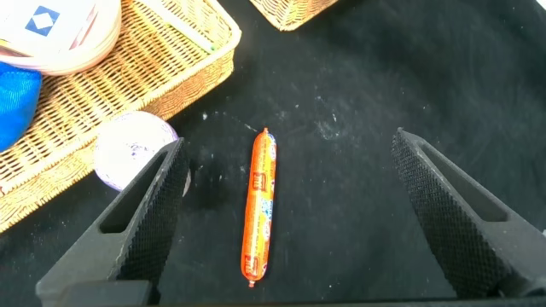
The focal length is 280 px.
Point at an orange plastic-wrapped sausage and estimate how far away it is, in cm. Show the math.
Location: (257, 235)
Edges: (251, 287), (267, 130)
Size in pixels = sqrt((267 - 251)^2 + (287 - 130)^2) = 158 px
Actual size: about 17.5 cm
Depth = focal length * actual size / size in pixels = 280 * 17.5 / 158 = 31.0 cm
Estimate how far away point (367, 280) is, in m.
0.33
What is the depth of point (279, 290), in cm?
30.5
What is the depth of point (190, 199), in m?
0.31
